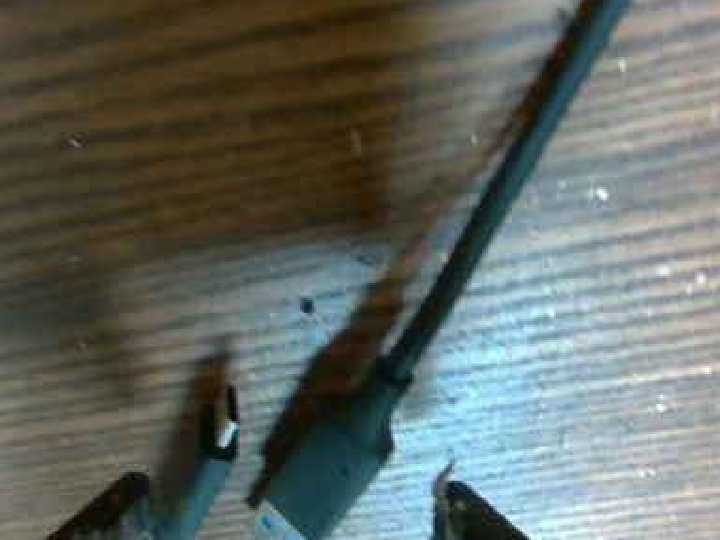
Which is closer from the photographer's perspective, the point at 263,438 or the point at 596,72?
the point at 596,72

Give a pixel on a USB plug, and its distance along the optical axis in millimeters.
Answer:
(316,486), 103 millimeters

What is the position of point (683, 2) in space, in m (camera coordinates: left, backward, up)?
(-0.039, -0.079, 0.032)

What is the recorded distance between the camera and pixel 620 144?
0.285 feet

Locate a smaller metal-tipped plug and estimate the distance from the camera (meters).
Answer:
(210, 459), 0.103 meters

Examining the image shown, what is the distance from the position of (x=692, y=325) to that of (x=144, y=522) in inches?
3.52

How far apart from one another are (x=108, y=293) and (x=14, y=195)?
0.02m

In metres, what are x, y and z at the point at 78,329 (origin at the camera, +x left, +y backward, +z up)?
(0.046, -0.095, -0.010)

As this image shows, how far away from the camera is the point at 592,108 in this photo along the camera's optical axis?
8.4 centimetres

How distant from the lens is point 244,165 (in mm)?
85

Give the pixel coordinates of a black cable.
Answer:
(509,176)

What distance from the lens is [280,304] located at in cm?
9.5

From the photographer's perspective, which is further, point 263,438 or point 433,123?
point 263,438

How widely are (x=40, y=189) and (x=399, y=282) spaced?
0.05 meters

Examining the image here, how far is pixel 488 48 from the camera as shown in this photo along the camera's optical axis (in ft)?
0.26

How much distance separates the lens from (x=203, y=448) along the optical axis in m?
0.11

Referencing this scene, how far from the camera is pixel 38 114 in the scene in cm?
7.9

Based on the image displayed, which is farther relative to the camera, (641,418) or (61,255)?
(641,418)

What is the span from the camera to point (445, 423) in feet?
0.36
